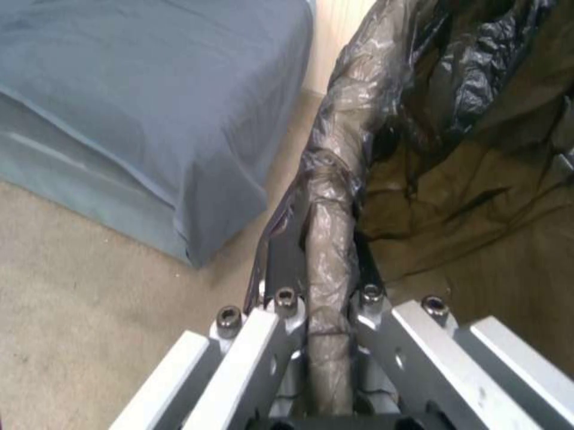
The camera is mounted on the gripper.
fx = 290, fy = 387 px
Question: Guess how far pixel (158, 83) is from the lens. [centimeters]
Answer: 51.1 centimeters

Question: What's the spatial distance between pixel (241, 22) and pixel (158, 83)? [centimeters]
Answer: 31.4 centimeters

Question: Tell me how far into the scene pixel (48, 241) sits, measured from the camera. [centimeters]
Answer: 67.3 centimeters

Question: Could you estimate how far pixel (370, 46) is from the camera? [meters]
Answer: 0.144 meters

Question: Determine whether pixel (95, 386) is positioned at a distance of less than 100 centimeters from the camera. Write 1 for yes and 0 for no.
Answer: 1

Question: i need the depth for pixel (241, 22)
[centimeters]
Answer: 73.2 centimeters

